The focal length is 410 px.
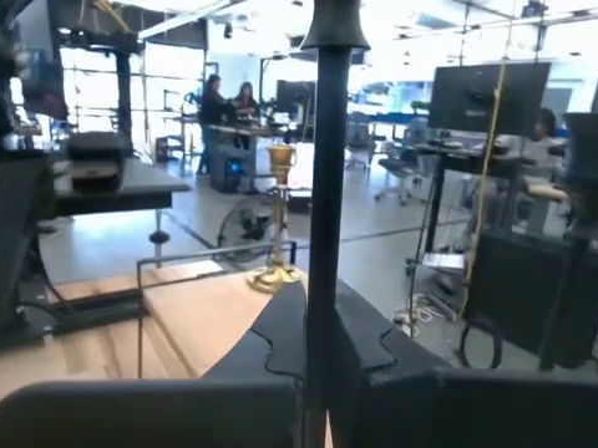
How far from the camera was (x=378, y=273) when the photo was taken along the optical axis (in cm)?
306.4

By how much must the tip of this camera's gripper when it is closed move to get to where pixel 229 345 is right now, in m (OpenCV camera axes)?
(-0.063, 0.087, 0.238)

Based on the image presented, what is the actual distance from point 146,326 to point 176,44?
203.13 inches

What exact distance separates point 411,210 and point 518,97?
8.856ft

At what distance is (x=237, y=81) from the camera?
508.6cm

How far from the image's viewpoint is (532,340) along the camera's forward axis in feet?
7.202

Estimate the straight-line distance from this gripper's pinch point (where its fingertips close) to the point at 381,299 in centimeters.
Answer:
264.9

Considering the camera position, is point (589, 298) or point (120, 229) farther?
point (120, 229)

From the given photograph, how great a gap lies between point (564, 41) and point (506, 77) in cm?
335.0

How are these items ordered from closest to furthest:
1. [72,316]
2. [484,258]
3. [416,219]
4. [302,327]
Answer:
[302,327]
[72,316]
[484,258]
[416,219]

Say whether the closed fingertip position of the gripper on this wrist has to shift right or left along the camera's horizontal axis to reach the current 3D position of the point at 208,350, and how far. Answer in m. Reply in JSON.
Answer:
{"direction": "left", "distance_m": 0.080}

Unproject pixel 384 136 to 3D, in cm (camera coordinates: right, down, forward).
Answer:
(109.2, -113.5, 531.2)

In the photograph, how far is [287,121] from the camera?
15.382 ft

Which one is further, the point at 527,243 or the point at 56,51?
the point at 527,243

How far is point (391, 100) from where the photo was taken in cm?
516.7

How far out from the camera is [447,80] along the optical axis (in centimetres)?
268.2

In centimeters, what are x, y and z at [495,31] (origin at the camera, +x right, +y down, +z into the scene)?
(223.5, -220.2, 476.2)

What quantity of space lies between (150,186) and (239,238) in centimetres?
188.5

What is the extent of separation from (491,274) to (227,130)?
3415 mm

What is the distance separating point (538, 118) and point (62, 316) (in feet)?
8.267

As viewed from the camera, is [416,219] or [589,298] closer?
[589,298]

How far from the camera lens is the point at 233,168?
494.9 cm

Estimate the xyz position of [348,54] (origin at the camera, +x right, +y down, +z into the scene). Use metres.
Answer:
(0.009, -0.030, 0.073)

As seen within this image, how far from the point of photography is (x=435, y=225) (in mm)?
3111

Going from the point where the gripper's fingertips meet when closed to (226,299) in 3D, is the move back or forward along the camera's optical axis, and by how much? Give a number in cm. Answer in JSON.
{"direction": "forward", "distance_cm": 31.5}

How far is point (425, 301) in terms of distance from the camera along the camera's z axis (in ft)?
8.721

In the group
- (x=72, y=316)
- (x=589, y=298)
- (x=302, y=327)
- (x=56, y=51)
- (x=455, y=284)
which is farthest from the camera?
(x=455, y=284)
